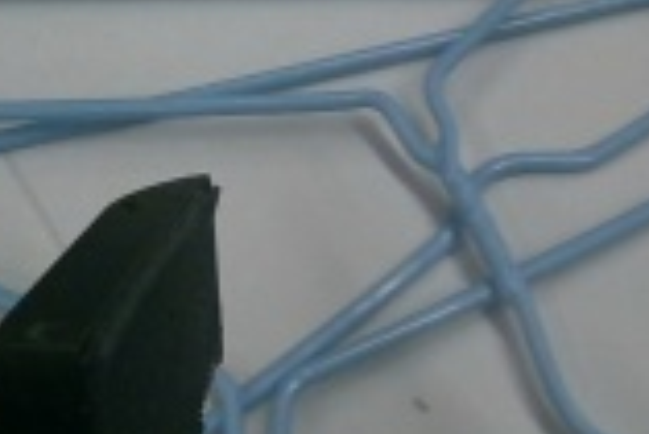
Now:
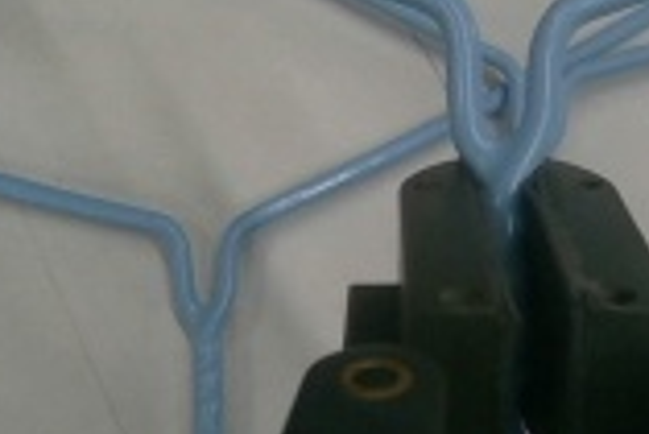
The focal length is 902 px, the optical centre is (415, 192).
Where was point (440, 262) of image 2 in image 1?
on the gripper
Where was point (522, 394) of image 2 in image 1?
on the gripper
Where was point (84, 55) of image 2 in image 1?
out of view
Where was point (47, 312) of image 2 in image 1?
out of view
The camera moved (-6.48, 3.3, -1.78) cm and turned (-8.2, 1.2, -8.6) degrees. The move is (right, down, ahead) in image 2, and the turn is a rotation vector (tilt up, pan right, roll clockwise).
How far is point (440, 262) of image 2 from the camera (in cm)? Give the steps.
Match in image 1: it moves with the camera, so can't triangulate
Depth ≈ 8.6 cm
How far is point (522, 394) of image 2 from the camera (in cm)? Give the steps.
Match in image 1: it moves with the camera, so can't triangulate
Depth ≈ 8.9 cm
